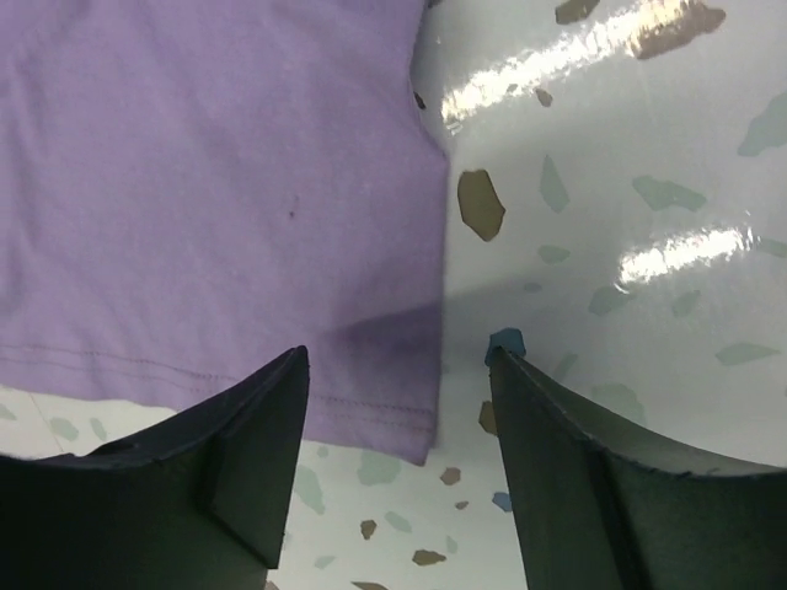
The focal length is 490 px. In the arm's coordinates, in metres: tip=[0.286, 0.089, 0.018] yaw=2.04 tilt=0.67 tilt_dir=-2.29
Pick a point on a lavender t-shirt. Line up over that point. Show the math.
Lavender t-shirt: pixel (223, 172)
Going straight down, the gripper lands at: (407, 350)
Gap right in the picture ~ -0.060 m
Gap up in the picture ~ 0.056 m
Picture right, in the arm's axes = (cos(yaw), sin(yaw)) = (cos(2.04), sin(2.04)) = (-0.452, 0.892)
Picture up, in the arm's axes = (-sin(yaw), cos(yaw)) = (-0.892, -0.452)
Move = gap right * picture right + gap up * picture up = -0.060 * (-0.452, 0.892) + 0.056 * (-0.892, -0.452) = (-0.023, -0.079) m
New position = tip + move = (0.286, 0.089) + (-0.023, -0.079) = (0.263, 0.010) m
Length of the move = sqrt((-0.023)**2 + (-0.079)**2) = 0.082 m
Lined up before moving (within 0.02 m)? 0.082 >= 0.02, so no
